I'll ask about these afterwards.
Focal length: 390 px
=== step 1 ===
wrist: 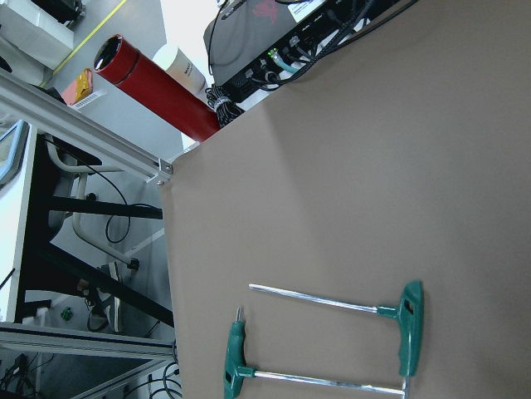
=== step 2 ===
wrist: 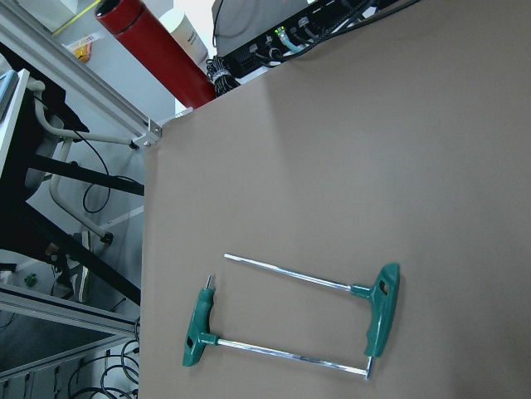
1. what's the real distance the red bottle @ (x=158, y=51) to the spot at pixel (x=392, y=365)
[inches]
20.2 inches
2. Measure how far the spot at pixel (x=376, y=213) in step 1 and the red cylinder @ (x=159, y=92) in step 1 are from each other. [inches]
15.0 inches
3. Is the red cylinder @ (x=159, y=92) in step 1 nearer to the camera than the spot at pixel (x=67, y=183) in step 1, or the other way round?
The red cylinder @ (x=159, y=92) in step 1
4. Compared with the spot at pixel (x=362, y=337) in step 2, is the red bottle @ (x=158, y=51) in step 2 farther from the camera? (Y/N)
Y
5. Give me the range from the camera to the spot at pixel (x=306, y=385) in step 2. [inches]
13.6 inches
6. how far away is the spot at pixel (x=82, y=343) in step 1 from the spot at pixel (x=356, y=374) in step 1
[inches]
35.6 inches
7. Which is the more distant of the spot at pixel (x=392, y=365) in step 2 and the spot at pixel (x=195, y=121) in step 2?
The spot at pixel (x=195, y=121) in step 2
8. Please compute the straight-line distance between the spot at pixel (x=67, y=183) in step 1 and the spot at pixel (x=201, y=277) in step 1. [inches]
50.6 inches
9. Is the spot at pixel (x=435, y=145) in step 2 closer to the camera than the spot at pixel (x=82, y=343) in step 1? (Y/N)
Y
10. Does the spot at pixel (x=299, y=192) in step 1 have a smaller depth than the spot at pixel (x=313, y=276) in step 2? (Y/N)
N
